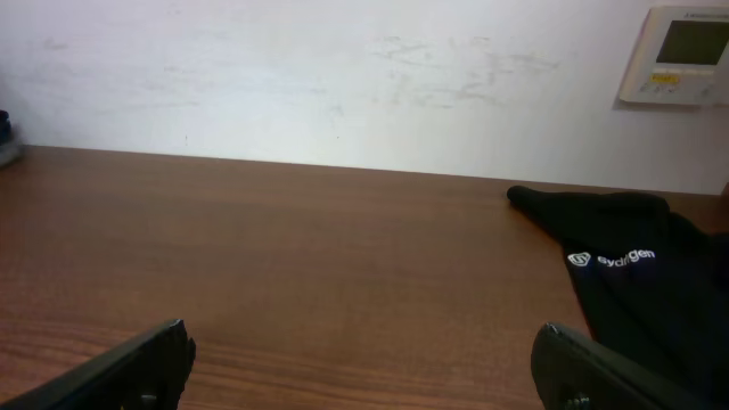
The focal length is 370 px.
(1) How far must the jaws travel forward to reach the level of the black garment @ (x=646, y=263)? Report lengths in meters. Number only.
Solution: 0.27
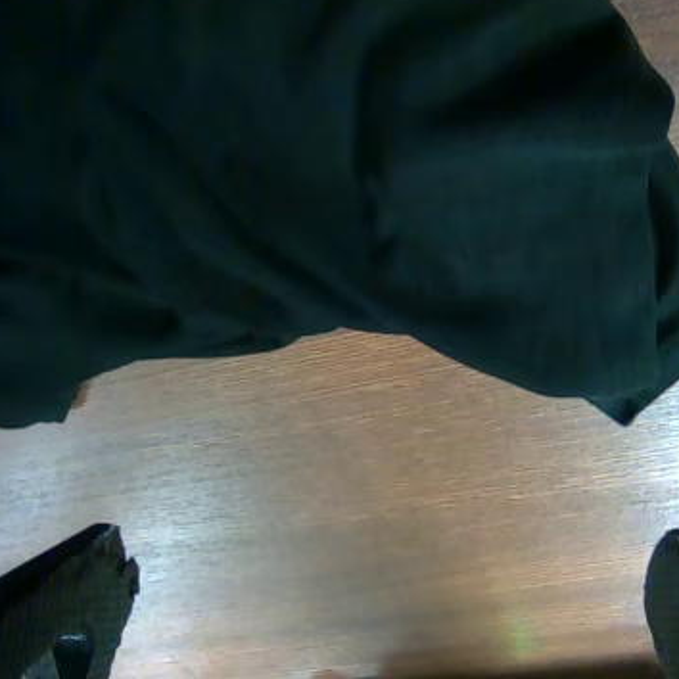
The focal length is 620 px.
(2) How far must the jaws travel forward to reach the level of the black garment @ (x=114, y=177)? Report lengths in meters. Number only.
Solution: 0.21
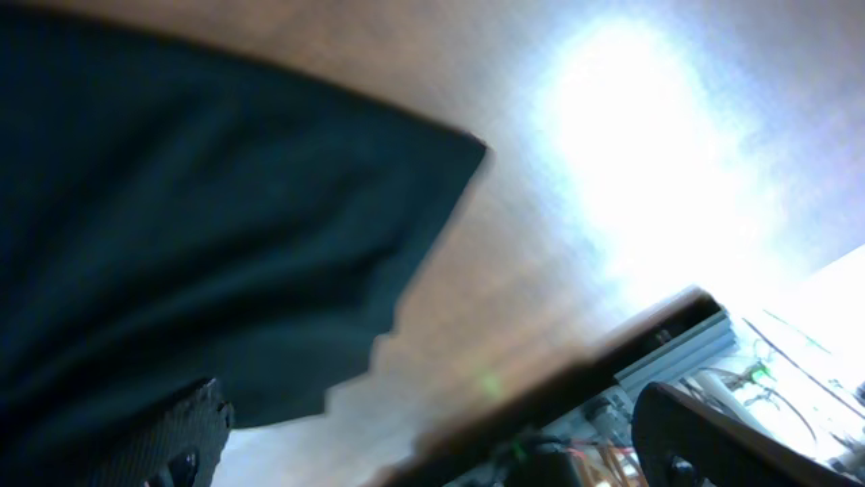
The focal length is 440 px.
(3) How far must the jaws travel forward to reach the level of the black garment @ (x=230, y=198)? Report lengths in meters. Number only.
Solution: 0.14
